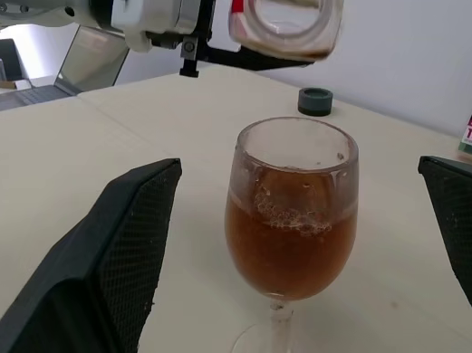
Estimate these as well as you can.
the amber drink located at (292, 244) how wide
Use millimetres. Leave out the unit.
66

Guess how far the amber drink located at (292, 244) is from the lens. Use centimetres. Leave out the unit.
16.0

